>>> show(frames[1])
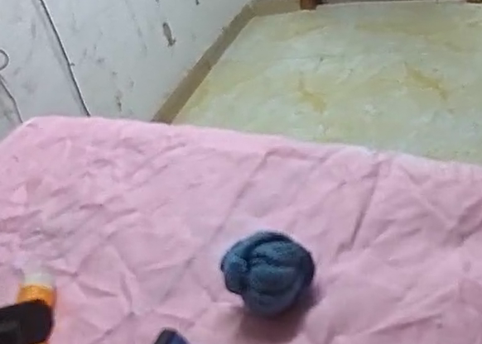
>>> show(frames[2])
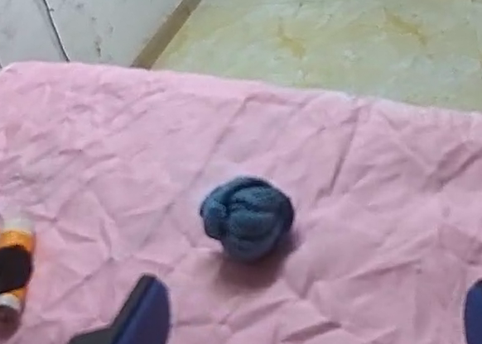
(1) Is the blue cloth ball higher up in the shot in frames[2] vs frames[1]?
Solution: yes
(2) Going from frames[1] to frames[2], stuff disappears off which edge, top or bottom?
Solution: top
